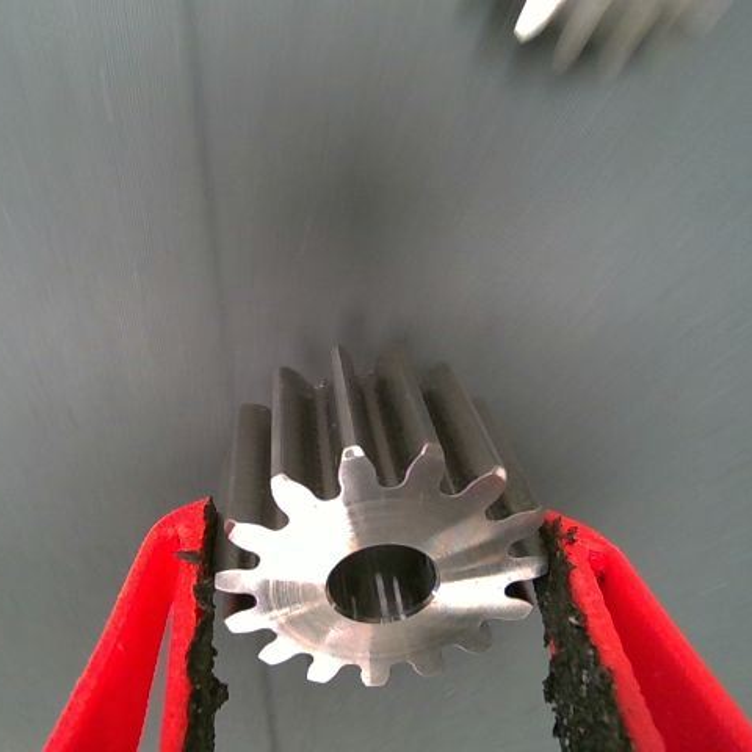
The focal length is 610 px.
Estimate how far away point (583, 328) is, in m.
0.136
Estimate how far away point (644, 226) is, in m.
0.128
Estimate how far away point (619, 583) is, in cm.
7.7
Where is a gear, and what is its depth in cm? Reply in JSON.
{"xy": [389, 567], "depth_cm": 9.2}
